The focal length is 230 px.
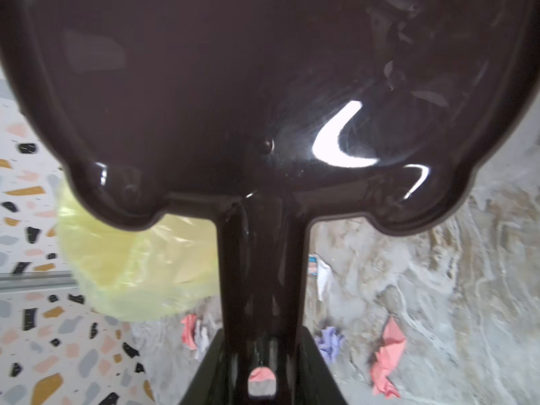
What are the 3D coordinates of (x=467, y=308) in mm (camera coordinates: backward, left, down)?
(-271, -232, 116)

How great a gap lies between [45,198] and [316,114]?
64.3 cm

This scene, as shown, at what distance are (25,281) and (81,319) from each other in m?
0.157

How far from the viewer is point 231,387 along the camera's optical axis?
68 millimetres

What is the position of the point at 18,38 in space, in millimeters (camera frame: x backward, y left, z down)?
(-64, 73, -44)

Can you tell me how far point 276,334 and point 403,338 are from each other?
0.302 meters

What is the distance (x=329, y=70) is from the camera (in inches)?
2.83

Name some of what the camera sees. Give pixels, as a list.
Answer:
- yellow plastic liner [135,267]
- dark brown dustpan [220,105]

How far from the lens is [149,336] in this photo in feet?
1.748

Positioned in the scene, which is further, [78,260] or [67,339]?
[67,339]

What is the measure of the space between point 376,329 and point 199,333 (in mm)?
335

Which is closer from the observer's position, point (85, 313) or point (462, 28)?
point (462, 28)

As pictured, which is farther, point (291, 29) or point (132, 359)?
point (132, 359)

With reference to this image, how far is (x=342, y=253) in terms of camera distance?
350 millimetres

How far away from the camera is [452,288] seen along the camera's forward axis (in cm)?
28.1

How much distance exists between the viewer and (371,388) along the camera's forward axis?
0.299 metres

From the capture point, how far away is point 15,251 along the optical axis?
492mm

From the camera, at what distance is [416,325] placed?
0.954 feet
